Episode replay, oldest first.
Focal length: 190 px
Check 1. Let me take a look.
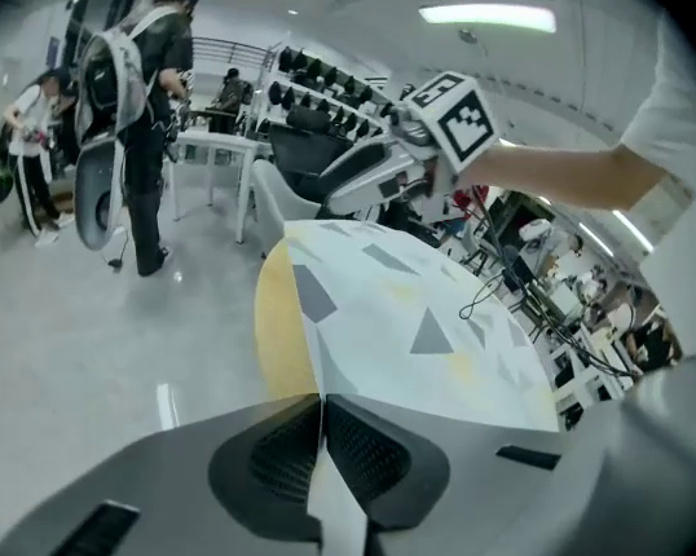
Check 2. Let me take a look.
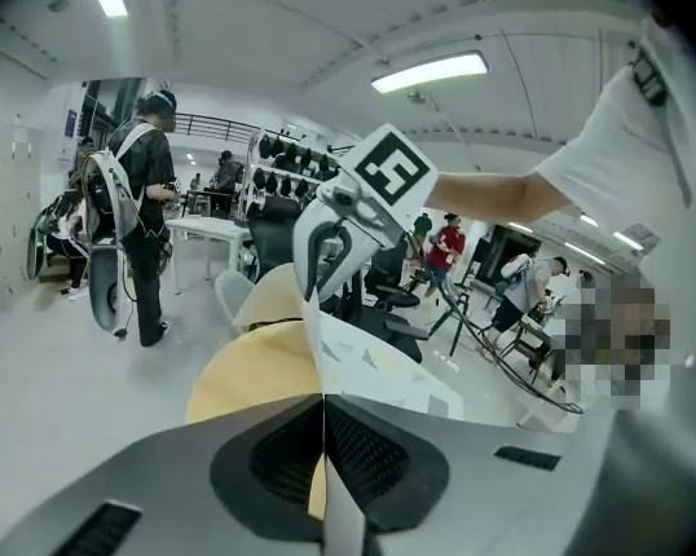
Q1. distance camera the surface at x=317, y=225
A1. That's 216mm.

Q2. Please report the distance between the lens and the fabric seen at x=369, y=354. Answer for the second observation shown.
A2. The fabric seen at x=369, y=354 sits about 535mm away.

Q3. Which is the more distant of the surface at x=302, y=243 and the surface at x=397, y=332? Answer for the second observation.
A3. I'd go with the surface at x=397, y=332.

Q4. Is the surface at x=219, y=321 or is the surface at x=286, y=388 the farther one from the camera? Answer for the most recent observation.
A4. The surface at x=219, y=321 lies farther out.

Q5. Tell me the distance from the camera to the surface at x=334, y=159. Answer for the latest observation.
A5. 2602mm.

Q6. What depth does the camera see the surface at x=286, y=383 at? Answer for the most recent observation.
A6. 365mm from the camera.

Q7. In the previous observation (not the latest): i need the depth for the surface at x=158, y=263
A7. Somewhere near 903mm.

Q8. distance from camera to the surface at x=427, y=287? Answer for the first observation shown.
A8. 350mm.

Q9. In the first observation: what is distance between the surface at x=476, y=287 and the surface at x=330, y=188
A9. Best guess: 442mm.

